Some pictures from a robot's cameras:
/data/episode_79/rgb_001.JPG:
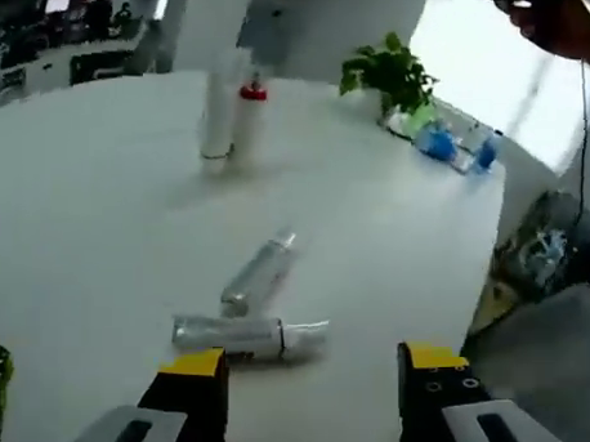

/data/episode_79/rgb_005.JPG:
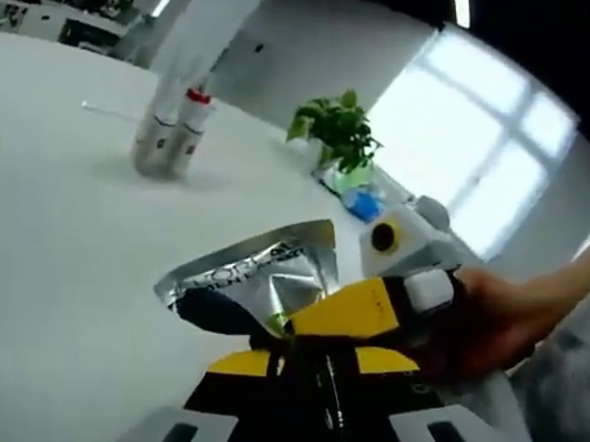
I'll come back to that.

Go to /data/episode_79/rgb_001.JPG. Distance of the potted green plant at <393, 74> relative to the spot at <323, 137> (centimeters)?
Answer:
48.7 centimeters.
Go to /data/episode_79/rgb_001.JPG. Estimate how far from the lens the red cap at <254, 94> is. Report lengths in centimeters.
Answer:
34.0 centimeters.
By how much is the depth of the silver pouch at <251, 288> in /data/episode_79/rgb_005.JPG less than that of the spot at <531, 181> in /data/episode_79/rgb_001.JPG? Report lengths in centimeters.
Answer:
144.1 centimeters.
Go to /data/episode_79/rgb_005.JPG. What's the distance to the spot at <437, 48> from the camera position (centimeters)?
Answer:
205.5 centimeters.
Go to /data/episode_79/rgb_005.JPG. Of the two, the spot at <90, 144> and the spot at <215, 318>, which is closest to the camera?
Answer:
The spot at <215, 318>.
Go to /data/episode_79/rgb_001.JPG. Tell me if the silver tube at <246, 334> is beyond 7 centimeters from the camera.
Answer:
Yes.
